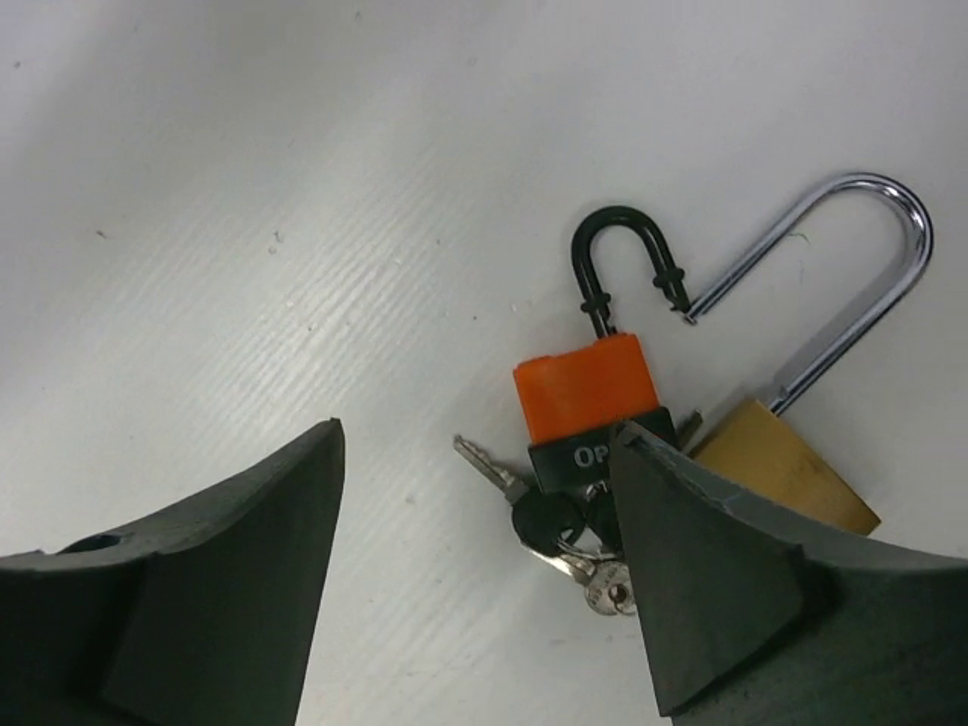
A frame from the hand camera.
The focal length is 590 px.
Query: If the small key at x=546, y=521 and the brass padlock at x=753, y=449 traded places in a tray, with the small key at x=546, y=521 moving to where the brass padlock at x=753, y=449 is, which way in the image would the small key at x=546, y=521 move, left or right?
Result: right
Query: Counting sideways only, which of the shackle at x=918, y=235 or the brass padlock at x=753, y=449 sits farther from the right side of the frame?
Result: the brass padlock
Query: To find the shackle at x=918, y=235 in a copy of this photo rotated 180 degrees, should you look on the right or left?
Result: left
